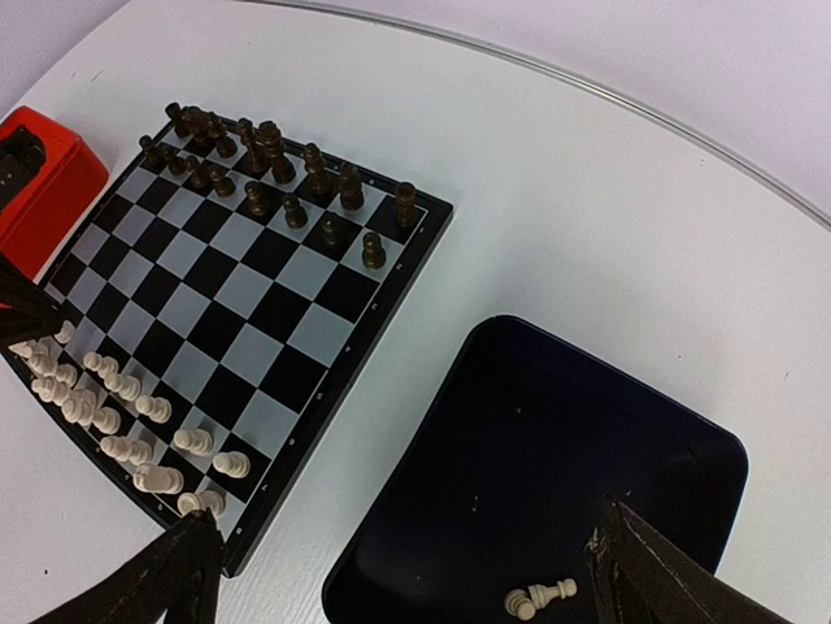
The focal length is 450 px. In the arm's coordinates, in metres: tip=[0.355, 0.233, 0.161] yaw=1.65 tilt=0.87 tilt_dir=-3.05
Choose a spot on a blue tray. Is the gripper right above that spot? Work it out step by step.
Blue tray: at (623, 429)
Where the gripper would land: (410, 513)
Offset right in the image ≈ 0.139 m
Offset up in the image ≈ 0.042 m
Image right, in the arm's axes = (cos(yaw), sin(yaw)) = (cos(1.65), sin(1.65)) = (-0.079, 0.997)
Image up, in the arm's axes = (-sin(yaw), cos(yaw)) = (-0.997, -0.079)
Move = offset right × image right + offset up × image up = 0.139 × (-0.079, 0.997) + 0.042 × (-0.997, -0.079) = (-0.053, 0.135) m
New position = tip + move = (0.355, 0.233) + (-0.053, 0.135) = (0.302, 0.368) m
Length of the move = √((-0.053)² + 0.135²) = 0.145 m
Lined up (within 0.02 m)? 0.145 ≥ 0.02, so no
